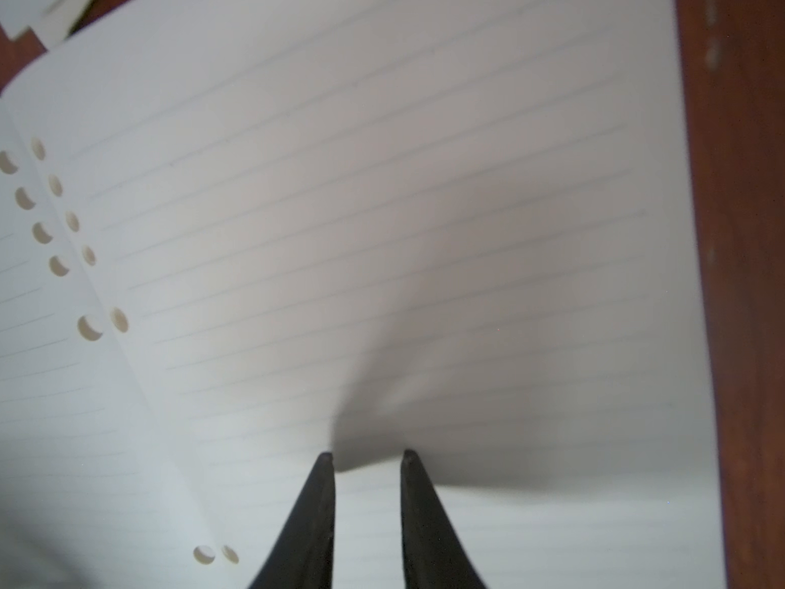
Aligning the claw with the notebook seen at (x=310, y=218) in the tool frame takes 0.016 metres to the left and 0.063 metres up.
The notebook seen at (x=310, y=218) has a depth from the camera of 0.083 metres.
The forward offset of the page seen at (x=34, y=444) from the gripper's fingertips along the approach axis is 0.026 metres.
Compared with the jaws, the page seen at (x=34, y=444) is off to the left.
